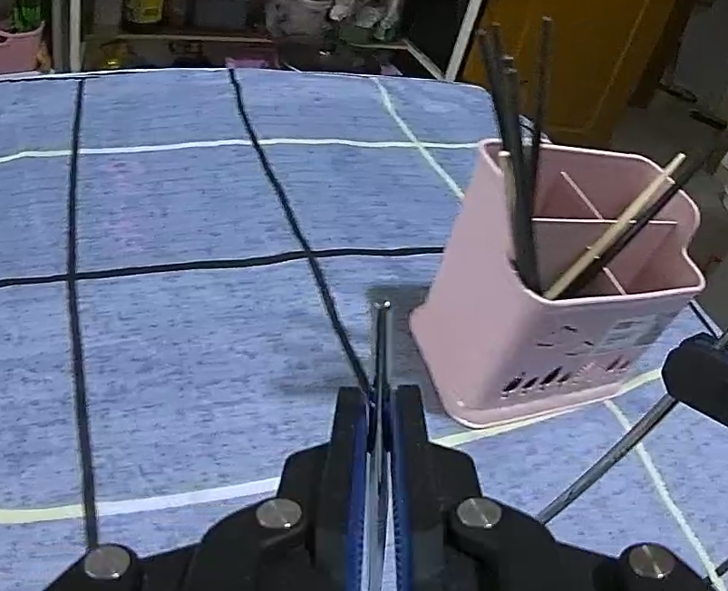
Taking depth into account, the point at (13, 335) and the point at (416, 62) are 1571 mm apart.
Measured from the camera, the point at (695, 252) is 1966 mm away.
The point at (320, 460) lies at roughly 98 mm from the camera.
Along the optical axis, the point at (416, 62) lies beyond the point at (363, 373) by 1282 mm.
Relative to the camera, the point at (721, 181) sits at a depth of 2618 mm.
Between the point at (400, 148) and the point at (13, 335), the greater distance from the camera belongs to the point at (400, 148).
